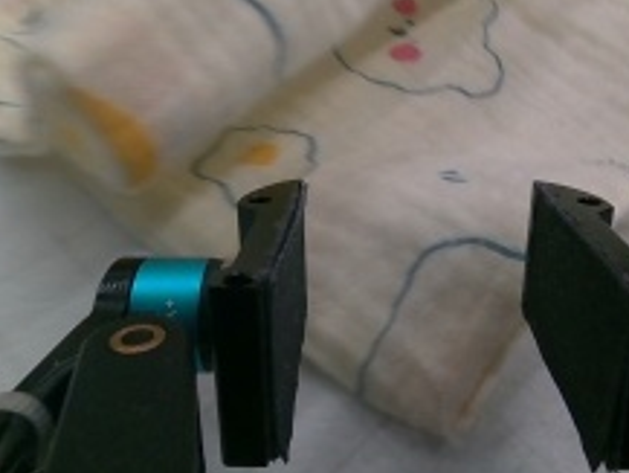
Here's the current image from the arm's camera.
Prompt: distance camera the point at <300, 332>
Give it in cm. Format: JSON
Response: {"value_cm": 9.4}

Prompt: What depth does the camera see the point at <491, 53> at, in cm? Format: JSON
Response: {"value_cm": 17.6}

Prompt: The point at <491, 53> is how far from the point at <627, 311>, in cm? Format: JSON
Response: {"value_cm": 12.3}

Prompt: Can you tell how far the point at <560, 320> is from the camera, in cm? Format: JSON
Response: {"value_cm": 8.9}

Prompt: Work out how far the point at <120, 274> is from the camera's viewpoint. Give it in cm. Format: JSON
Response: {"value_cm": 8.3}

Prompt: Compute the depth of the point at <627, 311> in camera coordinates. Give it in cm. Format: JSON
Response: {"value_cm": 7.0}

